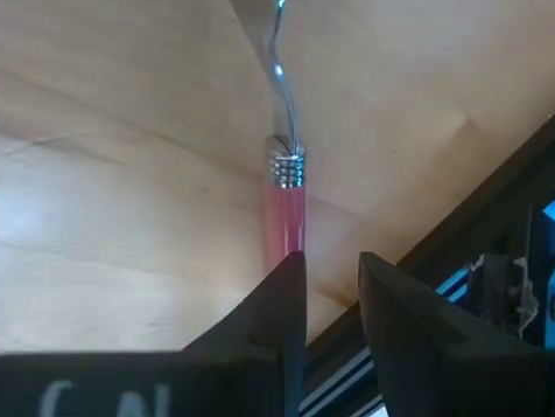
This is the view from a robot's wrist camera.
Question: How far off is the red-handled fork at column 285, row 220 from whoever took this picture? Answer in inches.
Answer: Close to 4.6in.

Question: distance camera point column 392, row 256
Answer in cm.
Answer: Depth: 15.2cm.

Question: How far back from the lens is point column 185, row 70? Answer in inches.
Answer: Depth: 3.3in.

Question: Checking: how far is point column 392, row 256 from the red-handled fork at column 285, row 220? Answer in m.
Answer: It comes to 0.059m.

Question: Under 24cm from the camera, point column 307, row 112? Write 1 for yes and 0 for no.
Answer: 1

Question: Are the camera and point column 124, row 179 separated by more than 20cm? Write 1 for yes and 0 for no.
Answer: 0

